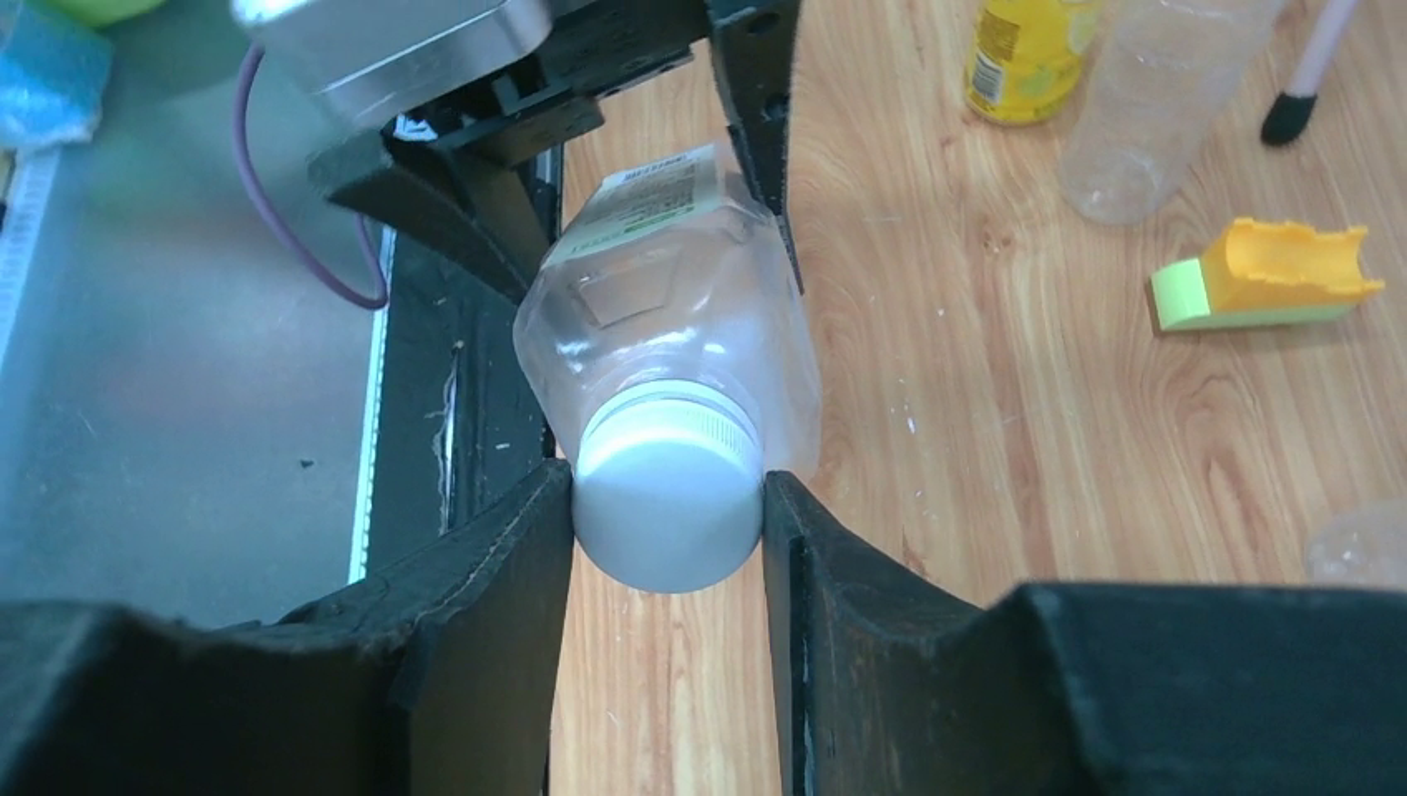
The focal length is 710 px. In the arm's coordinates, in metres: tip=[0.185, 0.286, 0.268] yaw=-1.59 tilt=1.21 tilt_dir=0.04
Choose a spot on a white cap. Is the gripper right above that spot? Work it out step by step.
White cap: pixel (666, 481)
Spot straight below the gripper: (667, 479)
Gap right in the picture ≈ 0.002 m
Gap up in the picture ≈ -0.003 m
Picture right, in the arm's axes = (cos(yaw), sin(yaw)) = (cos(-1.59), sin(-1.59)) = (-0.019, -1.000)
Picture up, in the arm's axes = (-sin(yaw), cos(yaw)) = (1.000, -0.019)
Move = gap right · picture right + gap up · picture up = 0.002 · (-0.019, -1.000) + (-0.003) · (1.000, -0.019) = (-0.003, -0.002) m
New position = tip + move = (0.185, 0.286) + (-0.003, -0.002) = (0.182, 0.284) m
Length of the move = √((-0.003)² + (-0.002)²) = 0.004 m
Lined up (within 0.02 m)? 0.004 < 0.02, so yes
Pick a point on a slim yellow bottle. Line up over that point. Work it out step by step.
Slim yellow bottle: pixel (1032, 32)
Spot straight below the gripper: (667, 479)
Gap right in the picture ≈ 0.154 m
Gap up in the picture ≈ 0.267 m
Picture right, in the arm's axes = (cos(yaw), sin(yaw)) = (cos(-1.59), sin(-1.59)) = (-0.019, -1.000)
Picture up, in the arm's axes = (-sin(yaw), cos(yaw)) = (1.000, -0.019)
Move = gap right · picture right + gap up · picture up = 0.154 · (-0.019, -1.000) + 0.267 · (1.000, -0.019) = (0.264, -0.159) m
New position = tip + move = (0.185, 0.286) + (0.264, -0.159) = (0.449, 0.127) m
Length of the move = √(0.264² + (-0.159)²) = 0.308 m
Lined up before the move (within 0.02 m)? 0.308 ≥ 0.02, so no
